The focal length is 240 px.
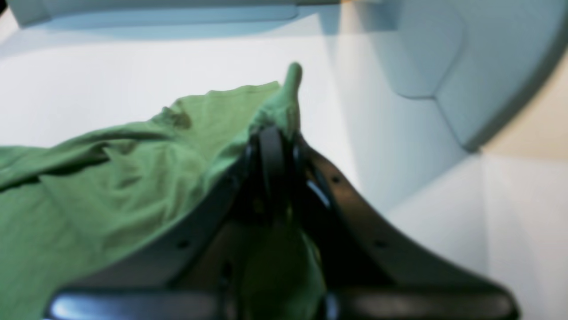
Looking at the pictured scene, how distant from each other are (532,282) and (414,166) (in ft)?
0.525

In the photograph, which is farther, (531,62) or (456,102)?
(456,102)

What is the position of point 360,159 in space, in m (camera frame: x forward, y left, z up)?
(0.316, -0.098, 0.001)

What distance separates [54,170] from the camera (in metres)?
0.299

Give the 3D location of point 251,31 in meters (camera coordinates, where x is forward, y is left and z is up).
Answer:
(0.480, 0.066, 0.254)

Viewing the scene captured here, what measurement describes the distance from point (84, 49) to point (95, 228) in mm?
360

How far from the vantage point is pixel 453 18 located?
331mm

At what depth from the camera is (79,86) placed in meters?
0.380

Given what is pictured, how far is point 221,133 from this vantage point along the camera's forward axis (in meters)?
0.334

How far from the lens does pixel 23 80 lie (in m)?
0.384

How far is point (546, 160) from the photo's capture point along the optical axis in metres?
0.324

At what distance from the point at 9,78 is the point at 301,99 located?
1.561 ft

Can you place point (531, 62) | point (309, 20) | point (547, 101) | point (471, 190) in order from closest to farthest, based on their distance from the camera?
point (531, 62) < point (471, 190) < point (547, 101) < point (309, 20)

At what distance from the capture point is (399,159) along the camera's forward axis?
12.50 inches

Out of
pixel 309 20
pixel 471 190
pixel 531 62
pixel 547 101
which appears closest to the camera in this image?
pixel 531 62

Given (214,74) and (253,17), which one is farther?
(253,17)

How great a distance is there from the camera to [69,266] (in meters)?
0.238

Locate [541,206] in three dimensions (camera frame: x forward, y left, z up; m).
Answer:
(0.286, -0.308, -0.055)

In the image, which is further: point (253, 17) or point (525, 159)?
point (253, 17)

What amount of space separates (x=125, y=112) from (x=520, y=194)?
0.535 metres

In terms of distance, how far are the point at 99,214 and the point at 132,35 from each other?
14.41 inches

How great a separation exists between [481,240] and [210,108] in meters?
0.377

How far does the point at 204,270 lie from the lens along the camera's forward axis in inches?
2.21
